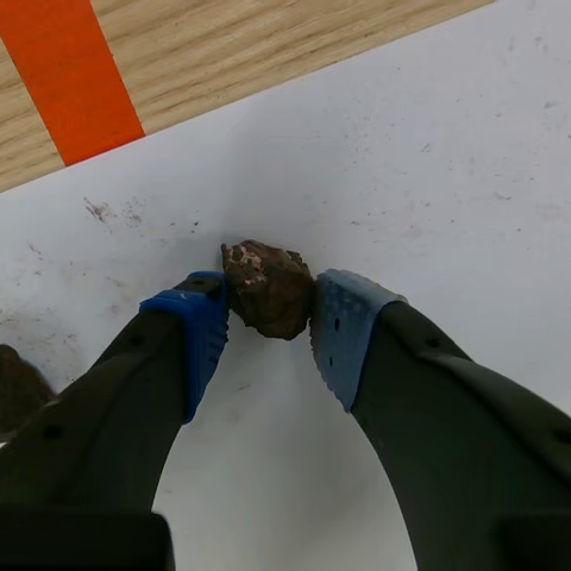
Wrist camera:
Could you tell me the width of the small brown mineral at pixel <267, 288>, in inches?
0.9 in
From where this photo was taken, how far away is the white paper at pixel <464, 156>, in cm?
10.7 cm
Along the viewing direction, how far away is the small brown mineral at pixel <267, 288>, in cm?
12.6 cm
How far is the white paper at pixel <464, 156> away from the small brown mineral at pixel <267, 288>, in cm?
5.7 cm
